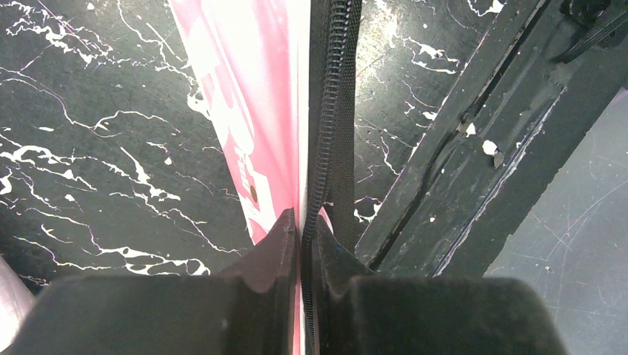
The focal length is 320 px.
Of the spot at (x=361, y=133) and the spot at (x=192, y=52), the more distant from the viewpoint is the spot at (x=361, y=133).
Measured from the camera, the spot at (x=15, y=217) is 27.2 cm away.
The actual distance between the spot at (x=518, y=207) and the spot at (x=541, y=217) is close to 3.5 cm.
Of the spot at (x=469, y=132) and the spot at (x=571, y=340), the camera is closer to the spot at (x=469, y=132).
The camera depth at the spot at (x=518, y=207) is 34.0 cm.
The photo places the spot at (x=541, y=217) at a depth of 34.9 cm.
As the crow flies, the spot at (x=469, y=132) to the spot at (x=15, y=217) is 41.8 cm.
